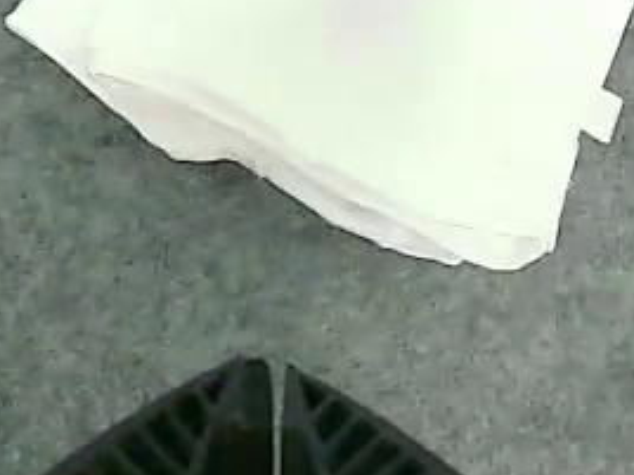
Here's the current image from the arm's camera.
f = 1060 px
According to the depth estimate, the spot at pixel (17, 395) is 28.1 centimetres from the camera.
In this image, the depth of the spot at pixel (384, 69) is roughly 28.9 centimetres.
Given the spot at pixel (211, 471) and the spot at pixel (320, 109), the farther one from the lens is the spot at pixel (320, 109).
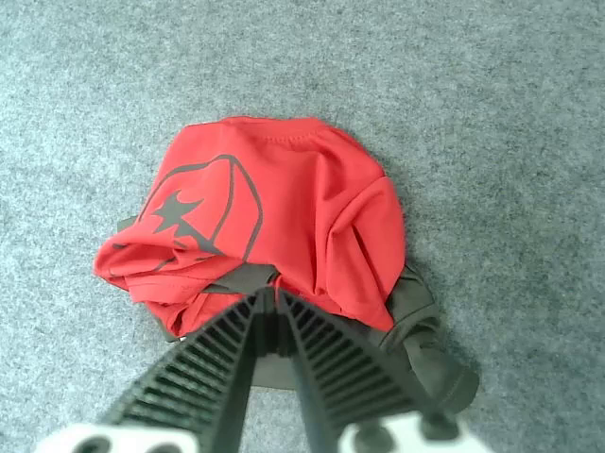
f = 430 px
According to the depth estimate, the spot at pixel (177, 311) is 27.2 centimetres from the camera.
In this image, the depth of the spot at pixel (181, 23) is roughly 35.8 centimetres.
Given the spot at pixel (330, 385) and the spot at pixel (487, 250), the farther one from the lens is the spot at pixel (487, 250).
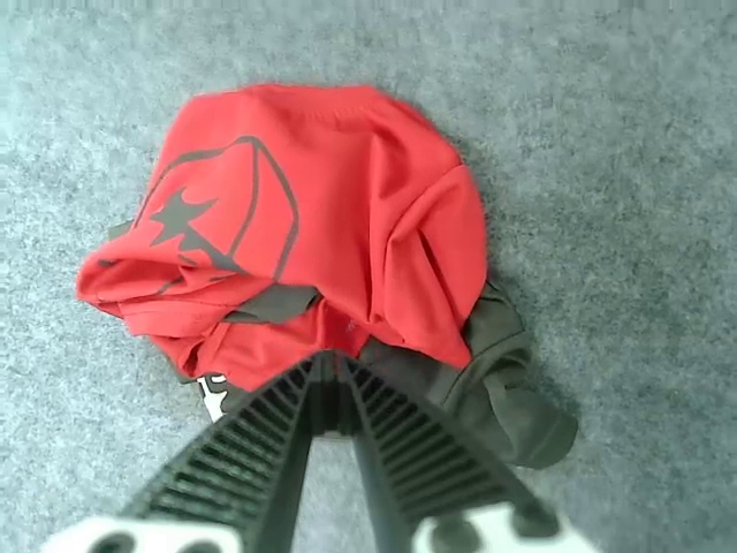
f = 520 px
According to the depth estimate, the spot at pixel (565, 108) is 28.8 centimetres from the camera.
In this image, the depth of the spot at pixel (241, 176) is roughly 22.9 centimetres.
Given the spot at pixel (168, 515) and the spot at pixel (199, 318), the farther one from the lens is the spot at pixel (199, 318).
